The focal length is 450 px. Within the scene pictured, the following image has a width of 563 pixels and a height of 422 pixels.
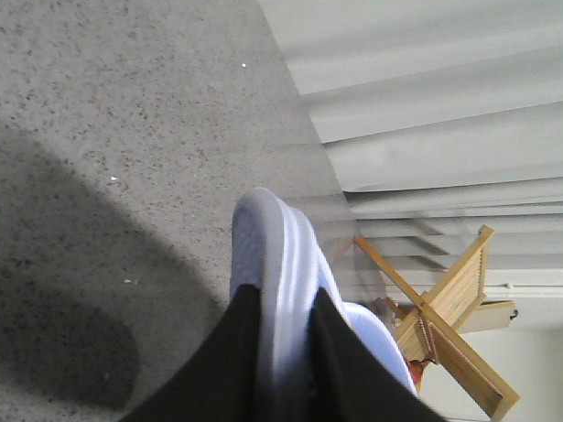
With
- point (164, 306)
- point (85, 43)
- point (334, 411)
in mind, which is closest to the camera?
point (334, 411)

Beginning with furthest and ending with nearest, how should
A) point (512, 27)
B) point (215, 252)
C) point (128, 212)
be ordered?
1. point (512, 27)
2. point (215, 252)
3. point (128, 212)

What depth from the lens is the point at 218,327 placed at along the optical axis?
0.299 feet

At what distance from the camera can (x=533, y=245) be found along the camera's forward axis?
42.09 inches

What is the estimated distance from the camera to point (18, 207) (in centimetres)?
20.8

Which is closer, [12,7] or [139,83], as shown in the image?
[12,7]

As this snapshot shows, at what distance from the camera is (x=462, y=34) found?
1.771ft

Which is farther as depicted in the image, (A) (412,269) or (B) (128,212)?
(A) (412,269)

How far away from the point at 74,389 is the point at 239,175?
24.5 cm

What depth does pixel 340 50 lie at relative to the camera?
583 mm

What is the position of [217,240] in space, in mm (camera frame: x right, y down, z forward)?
(-55, 25, 388)

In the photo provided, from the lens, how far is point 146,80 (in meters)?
0.30

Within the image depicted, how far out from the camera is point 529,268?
1172mm

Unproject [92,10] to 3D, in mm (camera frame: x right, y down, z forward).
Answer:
(-109, -116, 258)

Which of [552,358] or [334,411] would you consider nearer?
[334,411]

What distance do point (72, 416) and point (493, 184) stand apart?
82.5cm

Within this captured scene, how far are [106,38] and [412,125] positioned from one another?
0.53 metres

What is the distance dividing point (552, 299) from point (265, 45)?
124.2 centimetres

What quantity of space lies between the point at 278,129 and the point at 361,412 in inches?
19.83

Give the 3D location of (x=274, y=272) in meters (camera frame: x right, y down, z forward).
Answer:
(-0.002, 0.014, 0.102)

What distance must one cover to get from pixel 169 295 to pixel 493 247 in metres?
0.98

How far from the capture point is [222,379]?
0.07 meters

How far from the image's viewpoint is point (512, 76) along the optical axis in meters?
0.61
